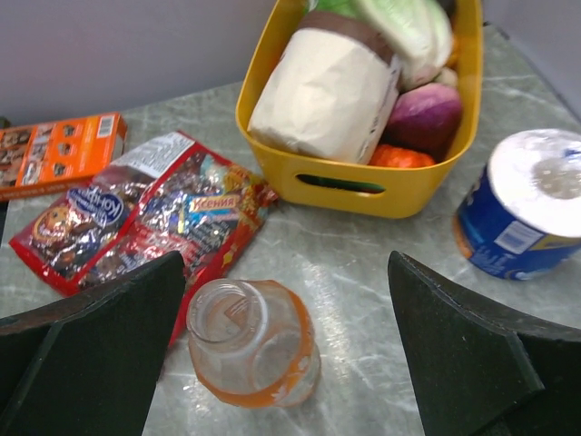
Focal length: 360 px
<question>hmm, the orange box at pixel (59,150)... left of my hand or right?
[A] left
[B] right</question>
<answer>A</answer>
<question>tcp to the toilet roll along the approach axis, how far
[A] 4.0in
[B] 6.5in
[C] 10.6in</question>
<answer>A</answer>
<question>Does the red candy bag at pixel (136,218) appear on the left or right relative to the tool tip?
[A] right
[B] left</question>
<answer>B</answer>
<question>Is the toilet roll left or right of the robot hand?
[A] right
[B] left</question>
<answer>A</answer>
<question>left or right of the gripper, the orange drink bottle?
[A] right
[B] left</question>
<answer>B</answer>
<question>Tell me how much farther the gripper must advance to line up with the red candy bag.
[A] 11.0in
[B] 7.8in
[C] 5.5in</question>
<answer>C</answer>
